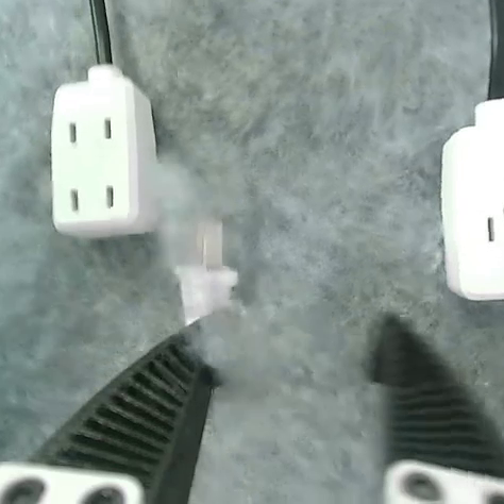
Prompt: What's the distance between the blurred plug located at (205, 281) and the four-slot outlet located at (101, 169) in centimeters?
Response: 4.9 centimeters

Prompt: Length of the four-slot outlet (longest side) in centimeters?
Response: 5.9 centimeters

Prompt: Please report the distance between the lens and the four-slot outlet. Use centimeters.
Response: 15.3 centimeters

